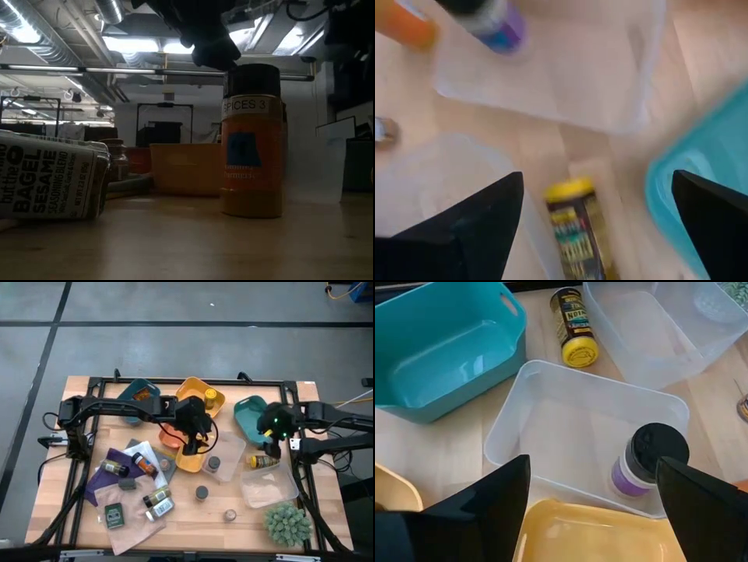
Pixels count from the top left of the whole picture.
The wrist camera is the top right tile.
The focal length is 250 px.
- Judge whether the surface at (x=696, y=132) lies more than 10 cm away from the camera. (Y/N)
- Y
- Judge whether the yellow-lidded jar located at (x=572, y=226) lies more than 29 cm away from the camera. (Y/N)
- N
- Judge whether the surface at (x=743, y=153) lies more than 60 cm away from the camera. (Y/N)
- N
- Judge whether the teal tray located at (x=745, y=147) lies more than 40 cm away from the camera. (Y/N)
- N
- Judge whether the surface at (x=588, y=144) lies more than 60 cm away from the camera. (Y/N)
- N
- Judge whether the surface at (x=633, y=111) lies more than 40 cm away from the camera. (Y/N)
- N
